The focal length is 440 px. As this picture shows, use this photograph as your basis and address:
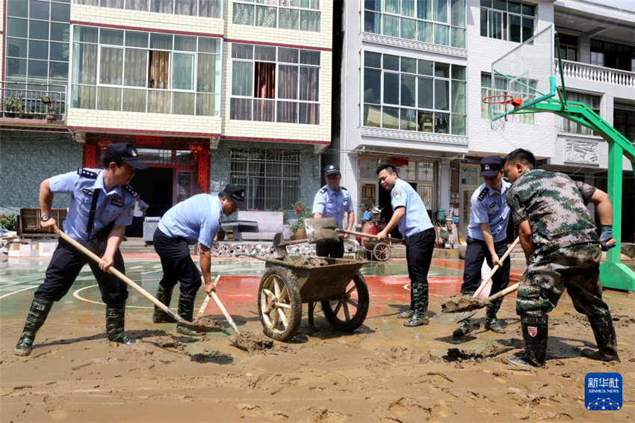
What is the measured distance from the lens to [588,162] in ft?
62.6

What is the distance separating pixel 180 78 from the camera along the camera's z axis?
14.9 m

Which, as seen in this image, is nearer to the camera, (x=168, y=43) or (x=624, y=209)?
(x=168, y=43)

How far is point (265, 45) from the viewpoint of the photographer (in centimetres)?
1586

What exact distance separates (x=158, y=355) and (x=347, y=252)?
10366 mm

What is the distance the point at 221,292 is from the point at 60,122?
11074 millimetres

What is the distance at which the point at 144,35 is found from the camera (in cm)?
1472

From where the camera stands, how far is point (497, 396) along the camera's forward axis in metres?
3.02

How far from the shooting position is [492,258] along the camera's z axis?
15.7 feet

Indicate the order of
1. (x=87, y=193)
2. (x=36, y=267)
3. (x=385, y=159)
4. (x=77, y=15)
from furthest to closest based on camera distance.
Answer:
1. (x=385, y=159)
2. (x=77, y=15)
3. (x=36, y=267)
4. (x=87, y=193)

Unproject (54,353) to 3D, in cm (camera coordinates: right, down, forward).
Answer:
(-227, 122, 381)

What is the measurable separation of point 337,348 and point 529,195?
85.8 inches

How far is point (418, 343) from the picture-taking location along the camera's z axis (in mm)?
4375

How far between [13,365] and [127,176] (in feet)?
5.74

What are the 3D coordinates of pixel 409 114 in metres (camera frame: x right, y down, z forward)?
(3.41, -3.60, 16.41)

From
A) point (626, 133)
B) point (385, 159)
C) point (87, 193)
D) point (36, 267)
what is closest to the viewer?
point (87, 193)

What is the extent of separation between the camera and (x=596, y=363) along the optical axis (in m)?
3.71

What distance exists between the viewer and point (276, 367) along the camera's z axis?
3559 mm

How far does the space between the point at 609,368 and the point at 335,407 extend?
7.88ft

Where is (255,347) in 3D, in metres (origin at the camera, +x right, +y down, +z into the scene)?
(-0.56, 1.22, 3.96)

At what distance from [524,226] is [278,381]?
2.40m

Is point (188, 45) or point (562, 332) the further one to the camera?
point (188, 45)
